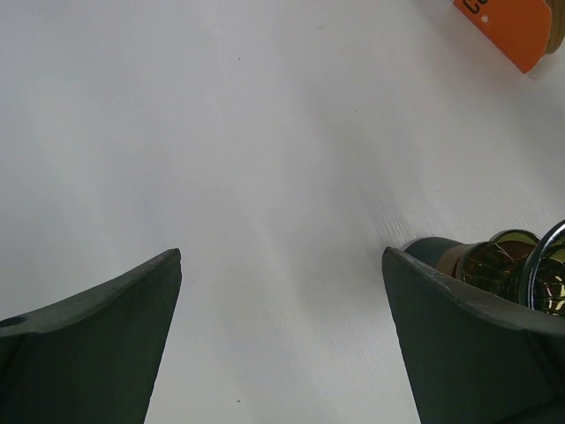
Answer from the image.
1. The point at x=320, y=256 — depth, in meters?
0.380 meters.
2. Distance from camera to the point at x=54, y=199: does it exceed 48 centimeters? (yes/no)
No.
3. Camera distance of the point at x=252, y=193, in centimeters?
38.4 centimeters.
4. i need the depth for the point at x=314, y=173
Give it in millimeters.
391 millimeters.
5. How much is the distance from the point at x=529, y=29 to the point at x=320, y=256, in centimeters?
33.6 centimeters.
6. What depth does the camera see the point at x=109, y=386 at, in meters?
0.088 meters.
